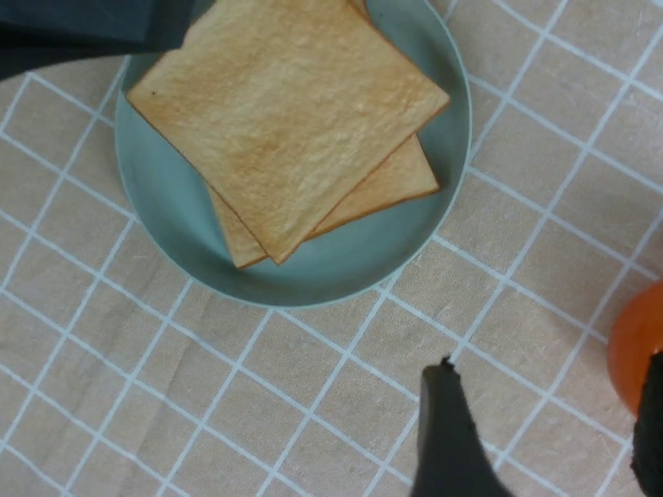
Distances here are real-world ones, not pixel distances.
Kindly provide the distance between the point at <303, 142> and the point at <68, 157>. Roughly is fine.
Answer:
roughly 145 millimeters
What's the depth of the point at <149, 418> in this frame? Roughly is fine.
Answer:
roughly 358 millimeters
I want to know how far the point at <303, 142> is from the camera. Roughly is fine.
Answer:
roughly 315 millimeters
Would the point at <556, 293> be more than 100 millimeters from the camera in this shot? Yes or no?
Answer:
yes
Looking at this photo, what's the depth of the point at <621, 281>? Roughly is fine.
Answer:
roughly 331 millimeters
